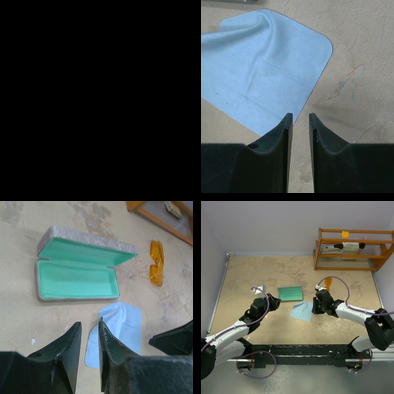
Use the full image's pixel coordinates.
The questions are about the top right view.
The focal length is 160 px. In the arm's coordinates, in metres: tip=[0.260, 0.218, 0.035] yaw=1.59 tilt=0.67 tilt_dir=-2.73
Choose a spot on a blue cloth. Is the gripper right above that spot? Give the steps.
Blue cloth: pixel (258, 69)
Spot straight below the gripper: (307, 108)
Gap right in the picture ≈ -0.055 m
Gap up in the picture ≈ 0.040 m
Picture right, in the arm's axes = (cos(yaw), sin(yaw)) = (cos(1.59), sin(1.59)) = (-0.019, 1.000)
Picture up, in the arm's axes = (-sin(yaw), cos(yaw)) = (-1.000, -0.019)
Move = gap right × picture right + gap up × picture up = -0.055 × (-0.019, 1.000) + 0.040 × (-1.000, -0.019) = (-0.039, -0.056) m
Goal = tip + move = (0.260, 0.218) + (-0.039, -0.056) = (0.221, 0.162) m
Distance to move = √((-0.039)² + (-0.056)²) = 0.068 m
Lined up (within 0.02 m)? 0.068 ≥ 0.02, so no
